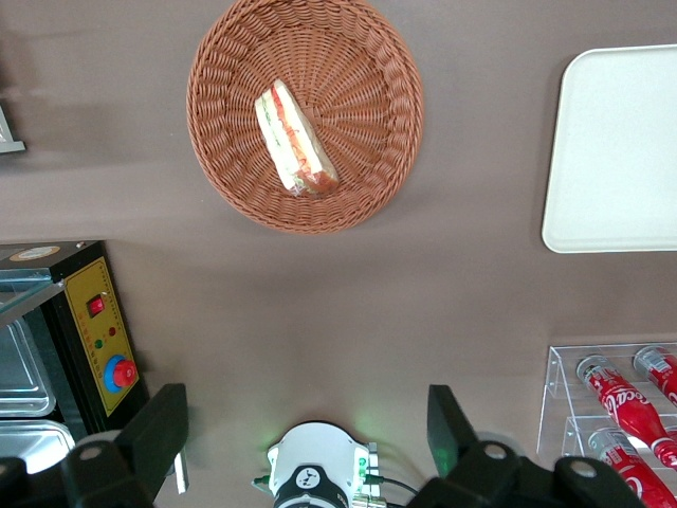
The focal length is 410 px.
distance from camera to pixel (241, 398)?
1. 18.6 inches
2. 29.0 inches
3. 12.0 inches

2

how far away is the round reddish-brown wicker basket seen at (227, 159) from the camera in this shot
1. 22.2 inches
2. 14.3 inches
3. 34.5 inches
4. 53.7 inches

1

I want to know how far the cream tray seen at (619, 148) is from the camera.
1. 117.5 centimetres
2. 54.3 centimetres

2

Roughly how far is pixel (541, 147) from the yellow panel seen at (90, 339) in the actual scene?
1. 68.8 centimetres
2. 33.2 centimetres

1

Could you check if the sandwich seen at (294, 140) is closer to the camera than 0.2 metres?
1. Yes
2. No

2

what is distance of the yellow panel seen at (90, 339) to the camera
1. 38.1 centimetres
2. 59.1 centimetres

2

